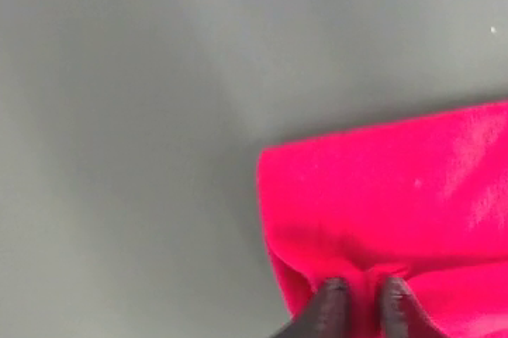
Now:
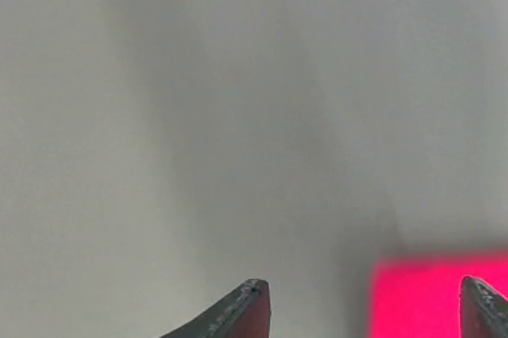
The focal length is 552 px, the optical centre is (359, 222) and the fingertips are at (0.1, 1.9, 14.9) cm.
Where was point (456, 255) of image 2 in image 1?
[354, 128]
